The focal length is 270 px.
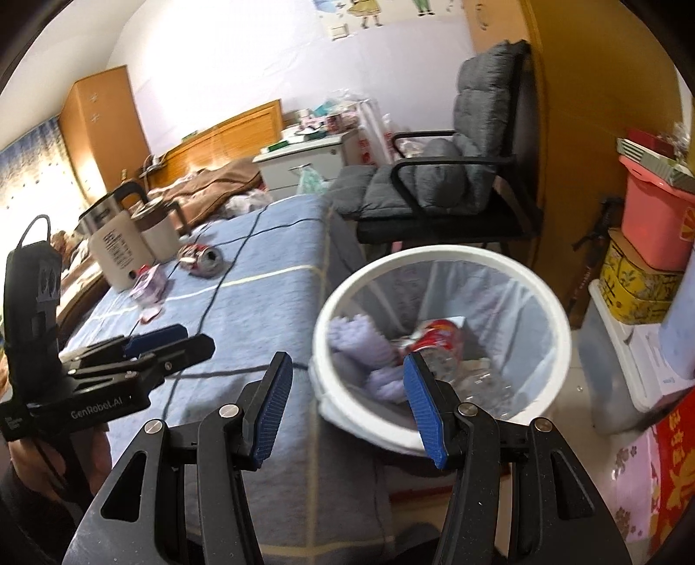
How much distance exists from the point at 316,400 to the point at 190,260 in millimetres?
309

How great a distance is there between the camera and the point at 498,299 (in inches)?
11.18

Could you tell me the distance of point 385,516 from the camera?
0.251m

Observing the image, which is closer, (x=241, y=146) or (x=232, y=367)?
(x=232, y=367)

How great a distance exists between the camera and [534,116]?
394 millimetres

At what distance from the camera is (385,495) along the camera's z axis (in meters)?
0.281

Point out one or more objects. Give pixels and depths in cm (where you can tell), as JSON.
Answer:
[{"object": "white bin", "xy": [551, 304], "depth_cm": 20.2}, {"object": "kettle", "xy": [114, 243]}]

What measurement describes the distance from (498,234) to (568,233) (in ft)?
0.736

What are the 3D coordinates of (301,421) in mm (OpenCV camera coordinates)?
(-34, 99, 186)

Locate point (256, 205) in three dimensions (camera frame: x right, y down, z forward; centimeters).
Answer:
(-35.4, -34.6, 99.0)

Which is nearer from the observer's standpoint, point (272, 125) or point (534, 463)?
point (534, 463)

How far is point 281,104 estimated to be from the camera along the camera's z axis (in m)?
1.170

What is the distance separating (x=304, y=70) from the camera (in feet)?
3.472

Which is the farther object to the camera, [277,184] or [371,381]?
[277,184]

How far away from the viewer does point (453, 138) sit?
26.19 inches

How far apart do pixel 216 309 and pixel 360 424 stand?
23.8cm

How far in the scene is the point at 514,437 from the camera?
64 millimetres

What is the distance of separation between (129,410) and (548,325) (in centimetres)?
32.4
